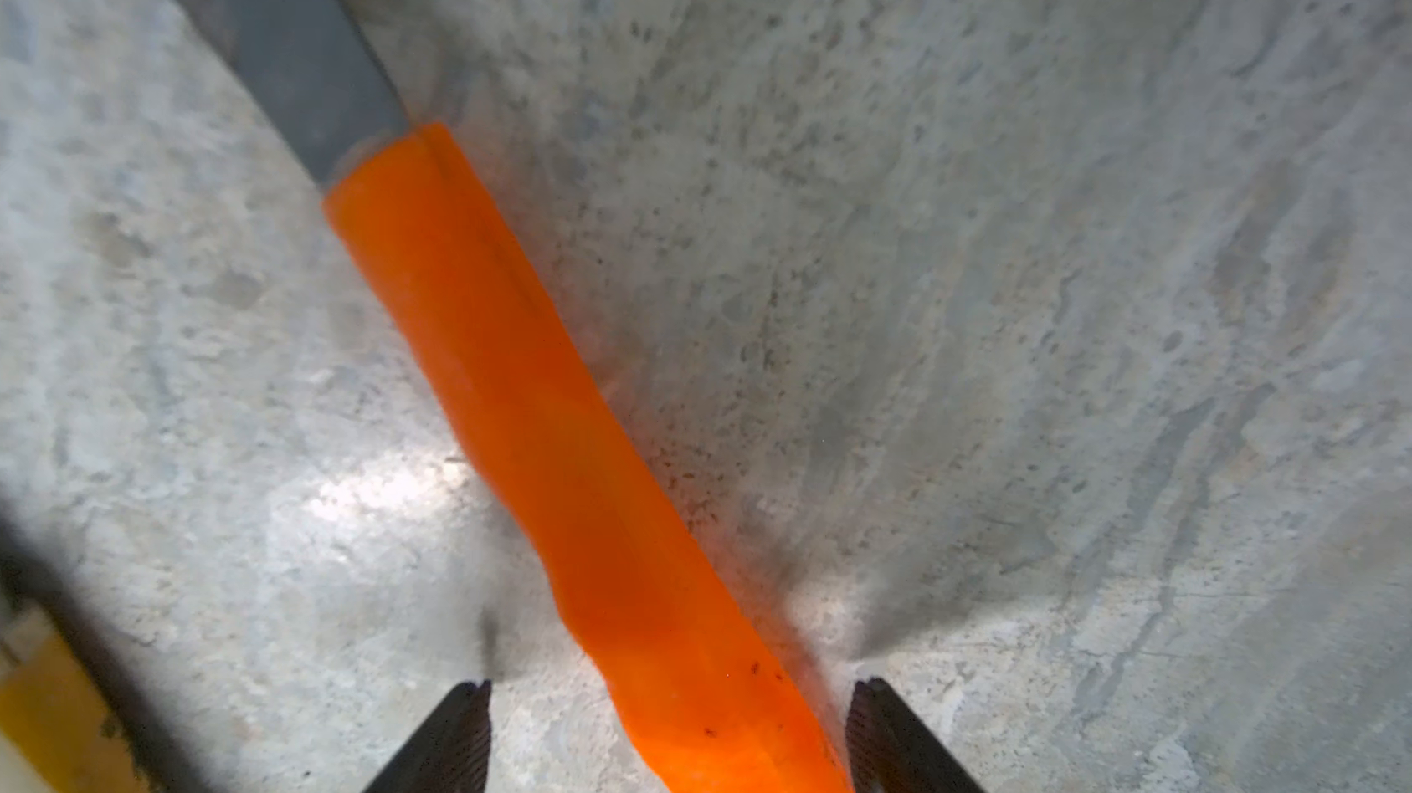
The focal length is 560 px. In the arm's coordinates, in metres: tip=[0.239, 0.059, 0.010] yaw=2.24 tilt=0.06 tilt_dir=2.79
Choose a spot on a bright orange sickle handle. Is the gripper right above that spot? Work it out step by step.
Bright orange sickle handle: pixel (719, 722)
Going straight down, the gripper lands at: (662, 713)
Offset right in the image ≈ 0.008 m
Offset up in the image ≈ 0.012 m
Image right, in the arm's axes = (cos(yaw), sin(yaw)) = (cos(2.24), sin(2.24)) = (-0.620, 0.784)
Image up, in the arm's axes = (-sin(yaw), cos(yaw)) = (-0.784, -0.620)
Move = offset right × image right + offset up × image up = 0.008 × (-0.620, 0.784) + 0.012 × (-0.784, -0.620) = (-0.014, -0.001) m
Goal = tip + move = (0.239, 0.059) + (-0.014, -0.001) = (0.225, 0.058) m
Length of the move = √((-0.014)² + (-0.001)²) = 0.014 m
Lined up (within 0.02 m)? 0.014 < 0.02, so yes
